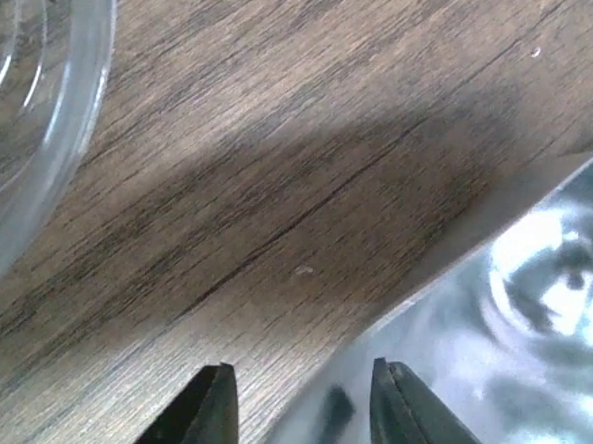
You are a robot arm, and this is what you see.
Input: Length of the straight line joining the point at [156, 91] and the silver metal scoop at [554, 333]? Answer in a sentence.
Output: I'd say 11.7 centimeters.
Input: I'd like the distance from the camera to the point at [578, 121]. Tell me briefly.
Output: 14.7 centimeters or so.
Input: Compute the depth of the silver metal scoop at [554, 333] in camera coordinates. Tell me briefly.
Output: 14.0 centimeters.
Input: Which is nearer to us in this shot, the point at [11, 414] or the point at [337, 264]? Tell me briefly.
Output: The point at [11, 414], I think.
Input: What's the depth of the point at [563, 0] in this frame? Tell me briefly.
Output: 13.5 centimeters from the camera.
Input: Is it the point at [339, 440] or the point at [202, 18] that's closer to the camera? Answer in a sentence.
Output: The point at [202, 18] is closest.
Input: Quick one: depth of the point at [156, 91]? Tell me briefly.
Output: Close to 10.3 centimeters.
